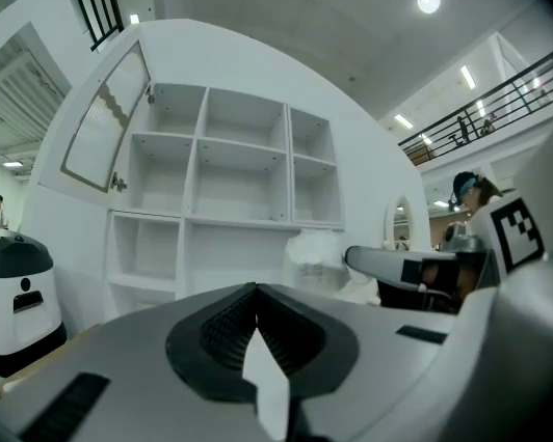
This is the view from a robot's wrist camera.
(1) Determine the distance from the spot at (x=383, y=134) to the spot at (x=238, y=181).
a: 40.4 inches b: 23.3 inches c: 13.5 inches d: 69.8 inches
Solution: d
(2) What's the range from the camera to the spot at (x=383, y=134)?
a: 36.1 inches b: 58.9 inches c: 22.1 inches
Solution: b
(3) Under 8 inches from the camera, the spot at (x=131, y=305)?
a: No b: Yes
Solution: a
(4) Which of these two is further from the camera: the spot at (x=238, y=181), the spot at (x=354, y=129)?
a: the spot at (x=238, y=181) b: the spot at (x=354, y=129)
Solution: b
